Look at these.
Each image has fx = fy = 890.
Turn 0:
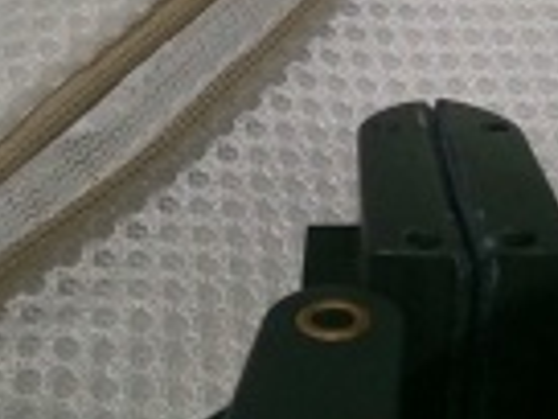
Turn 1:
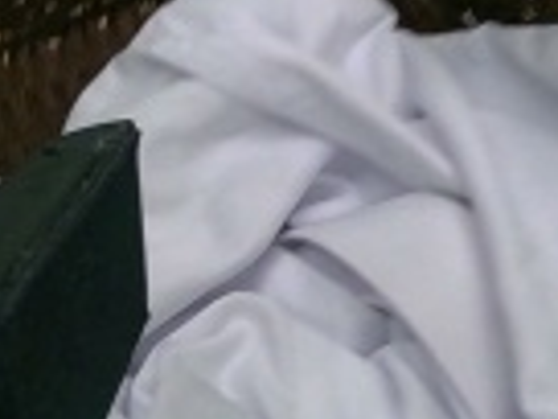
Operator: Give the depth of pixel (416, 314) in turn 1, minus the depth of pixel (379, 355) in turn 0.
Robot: 174 millimeters.
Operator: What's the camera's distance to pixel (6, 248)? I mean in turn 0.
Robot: 107 millimeters.
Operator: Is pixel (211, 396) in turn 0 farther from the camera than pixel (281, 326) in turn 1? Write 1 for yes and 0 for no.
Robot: 0
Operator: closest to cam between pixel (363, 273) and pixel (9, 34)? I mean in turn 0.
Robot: Pixel (363, 273).
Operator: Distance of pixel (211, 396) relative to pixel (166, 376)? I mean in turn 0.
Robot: 5 millimeters.
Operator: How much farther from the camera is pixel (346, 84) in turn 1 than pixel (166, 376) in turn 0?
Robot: 183 millimeters.
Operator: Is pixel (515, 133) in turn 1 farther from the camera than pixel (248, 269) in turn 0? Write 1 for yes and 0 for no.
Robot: 1
